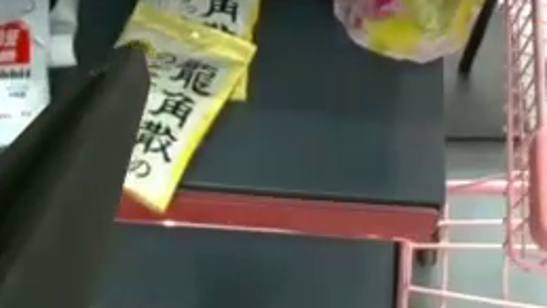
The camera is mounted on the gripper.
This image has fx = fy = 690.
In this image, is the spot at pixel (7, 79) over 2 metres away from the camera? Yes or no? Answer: No.
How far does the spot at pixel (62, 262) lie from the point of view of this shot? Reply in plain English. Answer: The spot at pixel (62, 262) lies at roughly 0.092 metres from the camera.
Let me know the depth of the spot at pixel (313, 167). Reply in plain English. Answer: In this image, the depth of the spot at pixel (313, 167) is roughly 0.673 metres.
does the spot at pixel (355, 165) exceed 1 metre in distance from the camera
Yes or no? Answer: No.
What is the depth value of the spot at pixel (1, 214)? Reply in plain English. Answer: The spot at pixel (1, 214) is at a depth of 0.088 metres.
